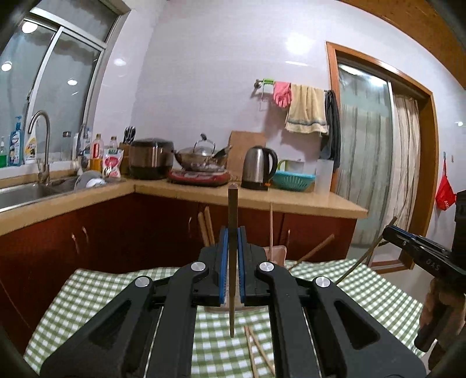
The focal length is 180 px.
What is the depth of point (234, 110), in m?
1.242
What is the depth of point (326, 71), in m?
1.076
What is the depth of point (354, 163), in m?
1.395
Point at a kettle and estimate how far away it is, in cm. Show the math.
Position in the image: (258, 169)
Opposite edges: (242, 166), (276, 170)
Apparent size = sqrt((276 - 242)**2 + (170 - 166)**2) = 34 px
Physical size ~ 18.1 cm
Depth = focal length * physical size / apparent size = 180 * 18.1 / 34 = 95.8 cm
